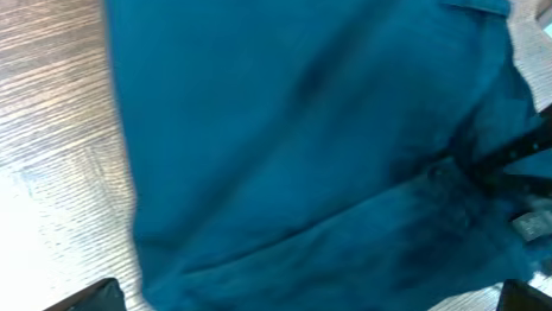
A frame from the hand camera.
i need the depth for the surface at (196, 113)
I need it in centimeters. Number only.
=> 23.7
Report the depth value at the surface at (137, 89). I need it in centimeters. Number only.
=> 23.2
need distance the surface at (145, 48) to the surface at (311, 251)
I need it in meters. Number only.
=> 0.159
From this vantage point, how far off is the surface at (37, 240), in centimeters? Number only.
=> 21.7
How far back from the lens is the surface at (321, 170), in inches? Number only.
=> 9.9
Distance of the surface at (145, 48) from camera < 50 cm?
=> yes
